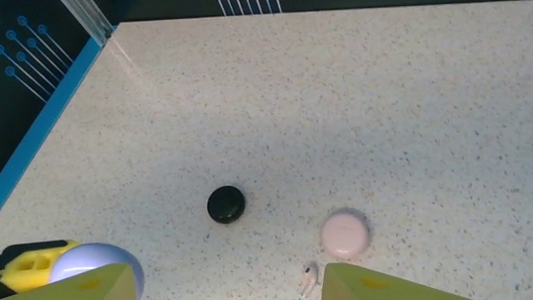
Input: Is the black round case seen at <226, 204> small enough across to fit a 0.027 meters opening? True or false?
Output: False
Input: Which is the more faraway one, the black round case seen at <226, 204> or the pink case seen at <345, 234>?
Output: The black round case is the more distant one.
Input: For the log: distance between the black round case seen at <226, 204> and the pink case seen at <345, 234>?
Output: That's roughly 0.146 meters.
